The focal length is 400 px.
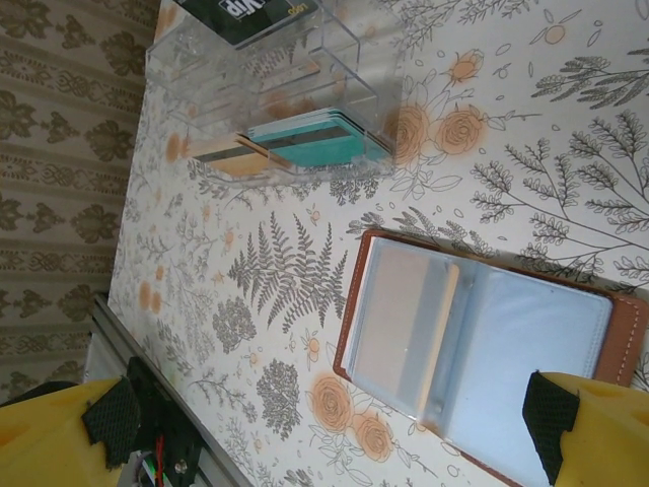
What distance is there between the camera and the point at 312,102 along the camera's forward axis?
1.070 feet

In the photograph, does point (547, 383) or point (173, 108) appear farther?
point (173, 108)

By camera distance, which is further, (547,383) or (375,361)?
(375,361)

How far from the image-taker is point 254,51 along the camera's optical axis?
274 millimetres

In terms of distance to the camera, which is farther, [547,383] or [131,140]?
[131,140]

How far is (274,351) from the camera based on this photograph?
335 mm

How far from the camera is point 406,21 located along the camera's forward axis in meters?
0.266

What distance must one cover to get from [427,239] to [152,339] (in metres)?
0.413

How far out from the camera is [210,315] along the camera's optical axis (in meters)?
0.414

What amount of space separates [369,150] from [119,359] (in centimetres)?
53.4

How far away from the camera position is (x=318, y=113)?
0.237 m

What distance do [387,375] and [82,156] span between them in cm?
62.0

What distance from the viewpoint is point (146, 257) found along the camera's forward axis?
545 mm

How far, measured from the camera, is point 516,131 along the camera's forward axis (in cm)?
20.9

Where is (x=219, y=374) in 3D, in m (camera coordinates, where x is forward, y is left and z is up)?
(0.392, 0.107, -0.131)

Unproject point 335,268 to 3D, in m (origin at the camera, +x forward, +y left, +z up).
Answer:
(0.294, -0.006, -0.019)

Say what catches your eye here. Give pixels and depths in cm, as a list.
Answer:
- card holder (487, 376): 20.0 cm
- grey card (395, 320): 23.9 cm

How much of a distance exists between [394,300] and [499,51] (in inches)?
6.07
